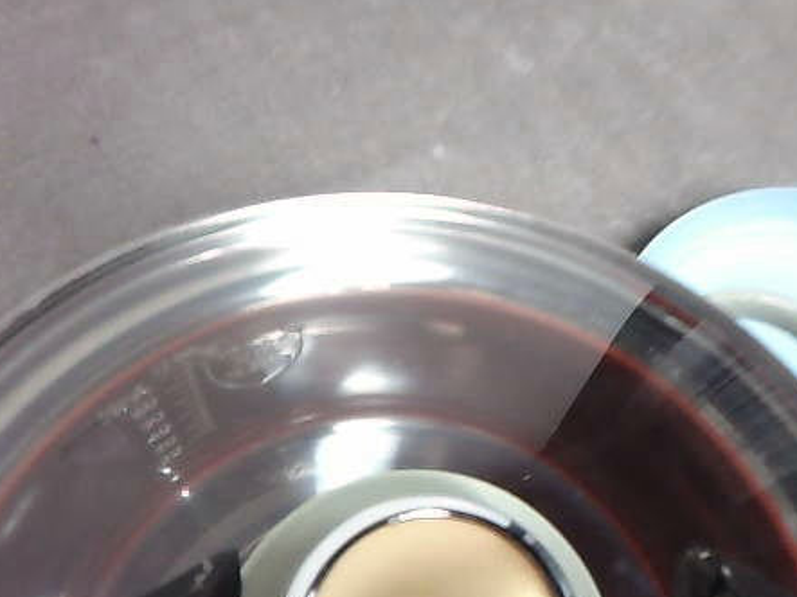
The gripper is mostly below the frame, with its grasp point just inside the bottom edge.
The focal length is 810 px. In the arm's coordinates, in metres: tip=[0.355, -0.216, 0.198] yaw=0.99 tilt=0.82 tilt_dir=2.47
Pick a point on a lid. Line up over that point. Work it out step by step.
Lid: at (261, 358)
Spot straight below the gripper: (461, 574)
Gap right in the picture ≈ -0.049 m
Gap up in the picture ≈ 0.078 m
Picture right, in the arm's axes = (cos(yaw), sin(yaw)) = (cos(0.99), sin(0.99)) = (0.549, 0.836)
Picture up, in the arm's axes = (-sin(yaw), cos(yaw)) = (-0.836, 0.549)
Move = gap right * picture right + gap up * picture up = -0.049 * (0.549, 0.836) + 0.078 * (-0.836, 0.549) = (-0.092, 0.002) m
Target = tip + move = (0.355, -0.216) + (-0.092, 0.002) = (0.263, -0.214) m
Length of the move = sqrt((-0.092)^2 + 0.002^2) = 0.092 m
Already lined up (within 0.02 m)? 0.092 >= 0.02, so no
